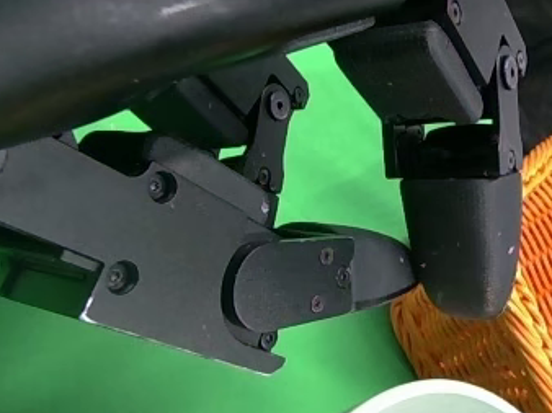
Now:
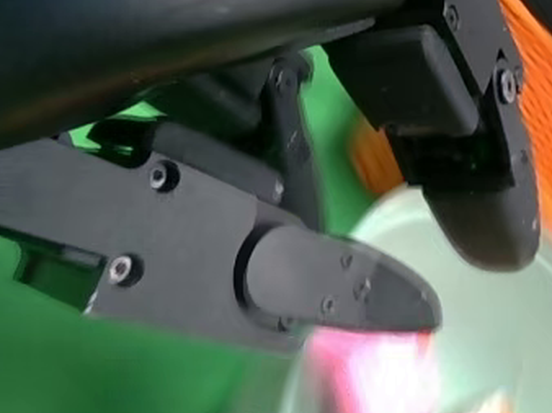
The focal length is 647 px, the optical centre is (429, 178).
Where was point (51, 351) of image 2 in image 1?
[3, 408]
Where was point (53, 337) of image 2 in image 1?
[12, 391]
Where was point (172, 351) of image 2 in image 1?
out of view
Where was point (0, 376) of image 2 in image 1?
out of view
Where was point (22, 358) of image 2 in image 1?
out of view
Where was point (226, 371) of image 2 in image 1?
out of view
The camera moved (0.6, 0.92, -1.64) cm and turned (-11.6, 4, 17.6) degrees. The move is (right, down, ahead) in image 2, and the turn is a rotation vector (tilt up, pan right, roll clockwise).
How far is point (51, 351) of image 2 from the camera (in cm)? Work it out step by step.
Match in image 1: (3, 408)
Lens distortion: too large to triangulate
Depth ~ 19.9 cm
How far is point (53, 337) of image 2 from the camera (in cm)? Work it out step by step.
Match in image 1: (12, 391)
Lens distortion: too large to triangulate
Depth ~ 20.2 cm
